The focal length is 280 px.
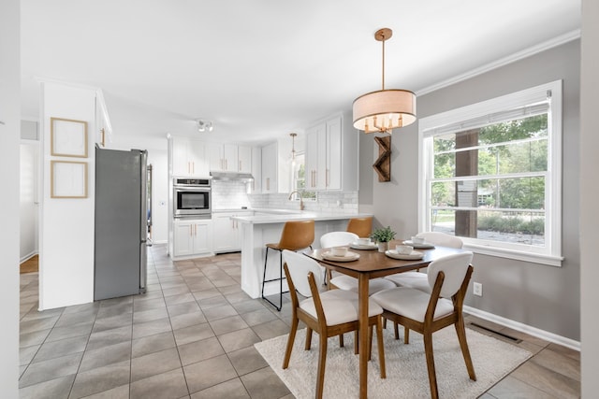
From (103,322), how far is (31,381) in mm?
878

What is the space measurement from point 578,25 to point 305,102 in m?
2.64

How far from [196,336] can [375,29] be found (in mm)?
2952

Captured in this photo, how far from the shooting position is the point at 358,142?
4.22 m

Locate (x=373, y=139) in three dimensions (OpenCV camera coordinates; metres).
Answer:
(1.05, -0.85, 3.95)

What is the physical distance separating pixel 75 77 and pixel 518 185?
465 cm

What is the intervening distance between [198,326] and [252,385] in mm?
1055

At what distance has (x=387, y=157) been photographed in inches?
147

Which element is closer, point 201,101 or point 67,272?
point 67,272

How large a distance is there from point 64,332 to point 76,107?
2.37 m

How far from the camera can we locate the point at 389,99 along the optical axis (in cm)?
199

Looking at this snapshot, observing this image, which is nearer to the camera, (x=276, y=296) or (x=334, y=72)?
(x=334, y=72)

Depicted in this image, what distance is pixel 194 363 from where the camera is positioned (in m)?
2.06

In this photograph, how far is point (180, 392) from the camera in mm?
1751

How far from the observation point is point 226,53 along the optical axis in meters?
2.56

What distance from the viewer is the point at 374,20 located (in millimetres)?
2061

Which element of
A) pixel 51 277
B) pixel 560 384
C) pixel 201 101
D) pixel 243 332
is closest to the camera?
pixel 560 384

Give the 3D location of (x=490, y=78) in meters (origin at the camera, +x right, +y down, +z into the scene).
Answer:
(1.88, -1.20, 2.75)

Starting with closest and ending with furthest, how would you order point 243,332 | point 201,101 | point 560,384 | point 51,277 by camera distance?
point 560,384, point 243,332, point 51,277, point 201,101

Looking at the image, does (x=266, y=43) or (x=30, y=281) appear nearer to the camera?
(x=266, y=43)

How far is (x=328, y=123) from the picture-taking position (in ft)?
14.4

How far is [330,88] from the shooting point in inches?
131

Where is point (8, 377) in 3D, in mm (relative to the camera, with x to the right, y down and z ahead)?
(-1326, 811, 1277)
